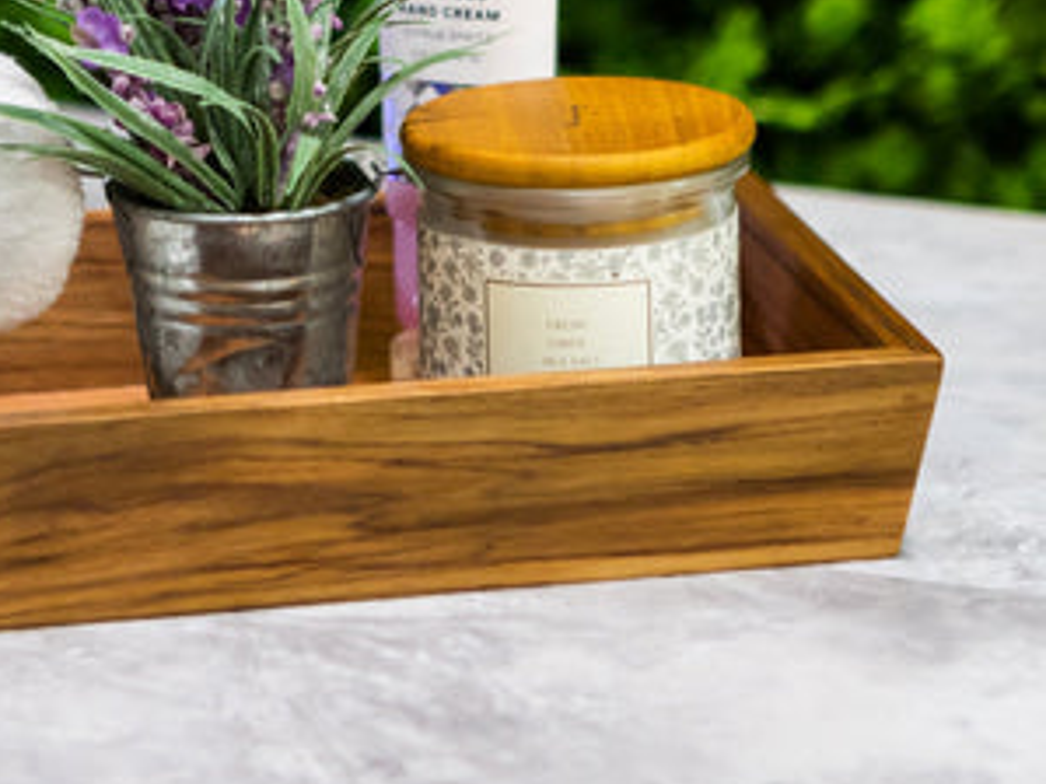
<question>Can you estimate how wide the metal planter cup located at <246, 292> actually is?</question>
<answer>4.9 cm.</answer>
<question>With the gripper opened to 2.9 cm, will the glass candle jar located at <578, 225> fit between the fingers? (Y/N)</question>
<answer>N.</answer>
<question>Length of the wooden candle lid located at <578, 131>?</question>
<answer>7.5 cm.</answer>
